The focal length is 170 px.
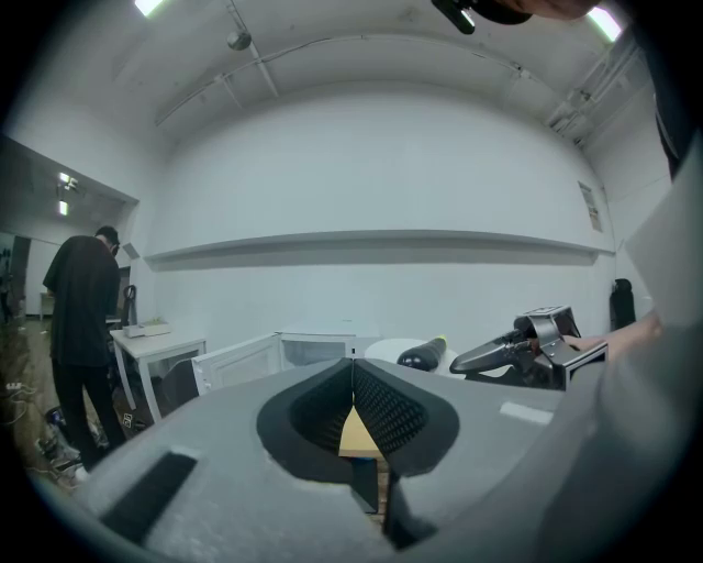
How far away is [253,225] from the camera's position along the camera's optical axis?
0.922 meters

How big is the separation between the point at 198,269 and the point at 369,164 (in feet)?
5.238

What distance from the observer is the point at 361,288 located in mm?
991

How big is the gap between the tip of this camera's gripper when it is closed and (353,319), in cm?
88.7

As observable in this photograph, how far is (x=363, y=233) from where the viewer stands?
90.8cm

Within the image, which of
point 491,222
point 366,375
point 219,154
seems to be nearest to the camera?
point 366,375

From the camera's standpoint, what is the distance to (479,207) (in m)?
0.797

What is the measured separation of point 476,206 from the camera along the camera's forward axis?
0.799 m

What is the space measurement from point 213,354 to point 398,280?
92.7cm

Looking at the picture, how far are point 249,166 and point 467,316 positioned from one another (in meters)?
1.828

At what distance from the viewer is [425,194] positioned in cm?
82.5

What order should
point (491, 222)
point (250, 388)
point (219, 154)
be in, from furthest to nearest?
1. point (219, 154)
2. point (491, 222)
3. point (250, 388)

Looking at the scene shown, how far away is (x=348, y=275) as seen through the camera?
100.6 centimetres

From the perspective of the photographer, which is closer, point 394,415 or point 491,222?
point 394,415

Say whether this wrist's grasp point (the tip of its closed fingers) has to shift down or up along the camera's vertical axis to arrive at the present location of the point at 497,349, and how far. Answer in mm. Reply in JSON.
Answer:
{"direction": "down", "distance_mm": 33}

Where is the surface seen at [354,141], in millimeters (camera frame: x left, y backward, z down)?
(-10, -880, -890)

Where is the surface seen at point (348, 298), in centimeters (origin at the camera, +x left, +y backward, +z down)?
(2.4, -99.2, 11.0)

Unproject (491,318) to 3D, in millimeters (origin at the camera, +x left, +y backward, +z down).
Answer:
(-909, -887, 250)

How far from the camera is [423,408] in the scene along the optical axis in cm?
5.4

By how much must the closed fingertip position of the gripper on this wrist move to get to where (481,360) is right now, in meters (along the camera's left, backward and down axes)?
(-0.154, -0.056, 0.047)

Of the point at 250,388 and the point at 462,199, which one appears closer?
the point at 250,388

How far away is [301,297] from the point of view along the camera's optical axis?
3.354 feet

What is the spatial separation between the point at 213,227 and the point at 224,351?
1.017m

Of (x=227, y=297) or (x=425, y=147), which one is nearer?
(x=425, y=147)

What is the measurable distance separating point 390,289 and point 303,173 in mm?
903

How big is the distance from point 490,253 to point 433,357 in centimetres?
116.4

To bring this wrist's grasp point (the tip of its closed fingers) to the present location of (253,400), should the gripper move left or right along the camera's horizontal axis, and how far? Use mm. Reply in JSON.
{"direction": "left", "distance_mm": 51}
